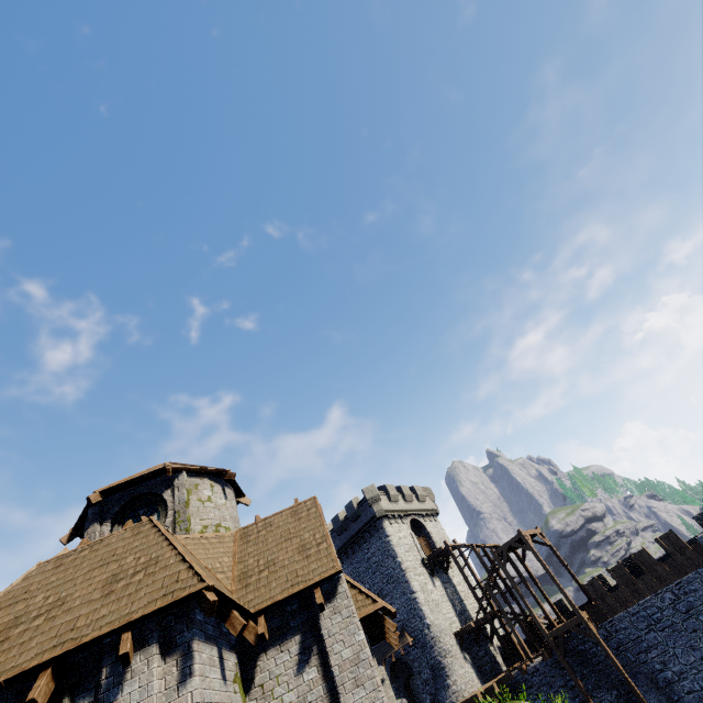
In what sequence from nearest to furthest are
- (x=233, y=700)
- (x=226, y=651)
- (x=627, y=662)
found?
1. (x=233, y=700)
2. (x=226, y=651)
3. (x=627, y=662)

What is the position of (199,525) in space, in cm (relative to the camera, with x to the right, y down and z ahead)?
(-537, 615, 1241)

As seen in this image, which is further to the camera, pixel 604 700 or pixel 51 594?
pixel 604 700

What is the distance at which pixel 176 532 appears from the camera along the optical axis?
11883mm

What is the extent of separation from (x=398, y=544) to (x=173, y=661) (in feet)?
101

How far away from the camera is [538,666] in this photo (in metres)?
25.1

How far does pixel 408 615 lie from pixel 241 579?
26863 mm

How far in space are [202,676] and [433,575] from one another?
105ft

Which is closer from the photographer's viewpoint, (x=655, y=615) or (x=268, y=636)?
(x=268, y=636)

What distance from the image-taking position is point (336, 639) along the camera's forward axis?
28.8ft

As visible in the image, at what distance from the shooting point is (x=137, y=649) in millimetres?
6578

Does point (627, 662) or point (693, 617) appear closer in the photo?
point (693, 617)

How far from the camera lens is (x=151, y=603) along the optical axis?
6973 millimetres

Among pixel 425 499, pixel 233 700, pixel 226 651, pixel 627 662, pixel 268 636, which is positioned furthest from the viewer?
pixel 425 499

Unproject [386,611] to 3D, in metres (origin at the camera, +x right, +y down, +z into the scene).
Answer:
(0.91, 6.85, 9.27)

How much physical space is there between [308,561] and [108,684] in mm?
4992

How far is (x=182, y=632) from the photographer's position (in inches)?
271

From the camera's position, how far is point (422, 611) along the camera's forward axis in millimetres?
29516

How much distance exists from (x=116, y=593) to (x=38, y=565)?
3944mm

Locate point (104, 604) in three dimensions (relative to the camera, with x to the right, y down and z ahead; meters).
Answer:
(-5.14, 5.27, 7.32)

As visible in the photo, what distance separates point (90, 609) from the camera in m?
7.27

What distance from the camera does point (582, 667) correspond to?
2394cm

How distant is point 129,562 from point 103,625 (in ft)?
5.79
